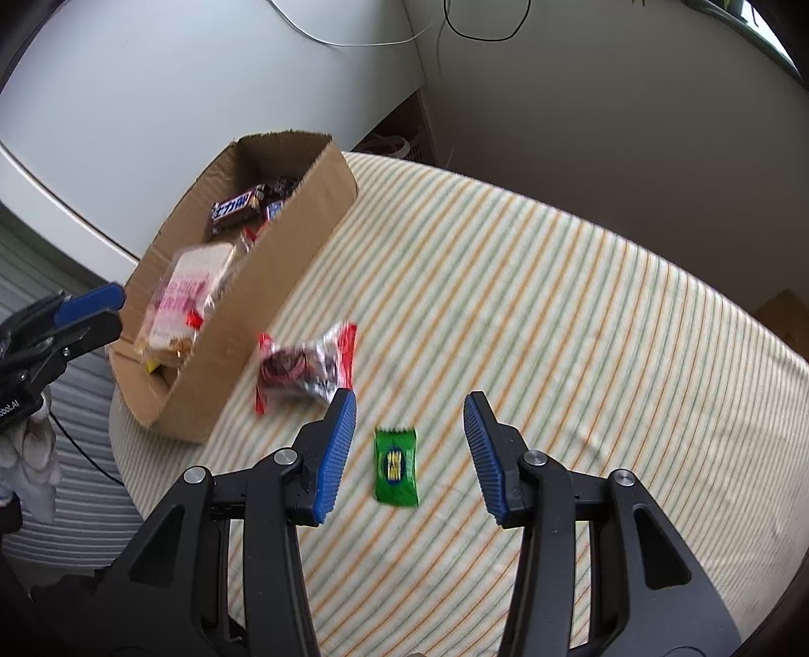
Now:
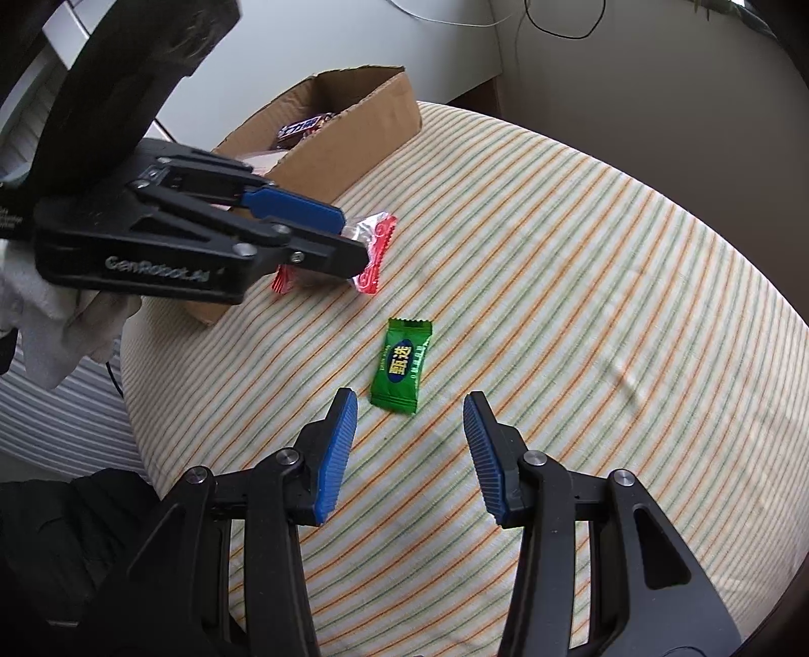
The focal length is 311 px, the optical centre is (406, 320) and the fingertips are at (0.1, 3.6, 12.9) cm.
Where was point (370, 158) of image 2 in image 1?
[313, 246]
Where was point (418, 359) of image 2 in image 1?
[410, 463]
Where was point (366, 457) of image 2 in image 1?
[387, 543]
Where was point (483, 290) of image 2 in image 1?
[454, 388]
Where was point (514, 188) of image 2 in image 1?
[466, 265]
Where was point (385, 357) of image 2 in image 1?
[380, 463]
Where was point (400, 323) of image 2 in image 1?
[386, 432]
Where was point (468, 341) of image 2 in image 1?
[449, 438]
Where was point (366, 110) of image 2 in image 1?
[301, 202]
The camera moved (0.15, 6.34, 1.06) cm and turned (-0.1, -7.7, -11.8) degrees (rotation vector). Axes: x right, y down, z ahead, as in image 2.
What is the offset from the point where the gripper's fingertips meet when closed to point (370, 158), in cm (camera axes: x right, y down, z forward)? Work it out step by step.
In image 1: (313, 246)
Lens distortion: too large to triangulate
Estimated depth ~ 23.2 cm
Right of the camera ~ -3.0 cm
Down from the camera ~ -13.4 cm
Offset = (right, down, depth) - fingertips = (-3.0, -13.4, 23.2) - (0.1, 3.6, 12.9) = (-3.1, -17.0, 10.3) cm
Would closing now pinch that exact spot? no
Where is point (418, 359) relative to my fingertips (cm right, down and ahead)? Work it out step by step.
In image 1: (410, 463)
Lens distortion: too large to triangulate
Estimated depth ~ 15.4 cm
Right of the camera = (x - centre x) * depth / focal length = (418 - 406) * 15.4 / 311 = 0.6 cm
Down from the camera = (y - centre y) * depth / focal length = (359 - 320) * 15.4 / 311 = 1.9 cm
Offset = (right, down, depth) - fingertips = (0.6, 1.9, 15.4) - (0.1, 3.6, 12.9) = (0.5, -1.7, 2.5) cm
Would closing now pinch that exact spot? no
